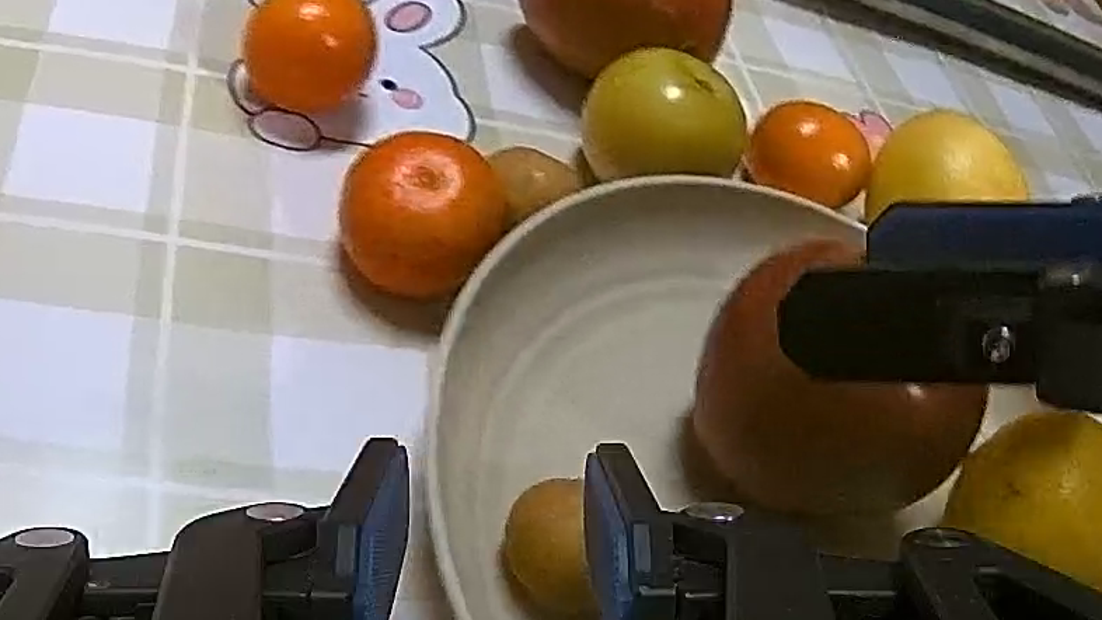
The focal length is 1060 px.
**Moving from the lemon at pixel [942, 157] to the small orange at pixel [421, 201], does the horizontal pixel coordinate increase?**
no

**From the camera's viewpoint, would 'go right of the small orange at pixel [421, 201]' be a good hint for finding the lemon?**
yes

